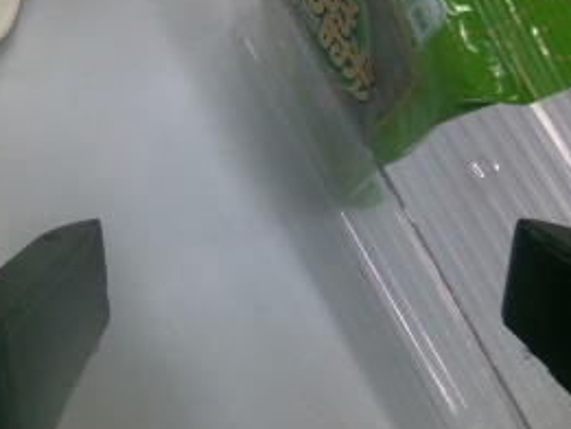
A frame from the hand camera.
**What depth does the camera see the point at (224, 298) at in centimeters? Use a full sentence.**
From the lens, the point at (224, 298) is about 20.9 centimeters away.

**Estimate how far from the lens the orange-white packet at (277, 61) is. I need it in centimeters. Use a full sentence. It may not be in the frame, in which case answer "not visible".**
not visible

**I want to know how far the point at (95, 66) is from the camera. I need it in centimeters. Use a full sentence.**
The point at (95, 66) has a depth from the camera of 22.6 centimeters.

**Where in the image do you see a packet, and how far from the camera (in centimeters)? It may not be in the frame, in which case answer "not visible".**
(456, 38), 9.4 centimeters

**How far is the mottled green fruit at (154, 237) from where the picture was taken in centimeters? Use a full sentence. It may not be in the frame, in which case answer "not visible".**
not visible

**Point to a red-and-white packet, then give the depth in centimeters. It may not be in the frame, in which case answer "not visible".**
not visible

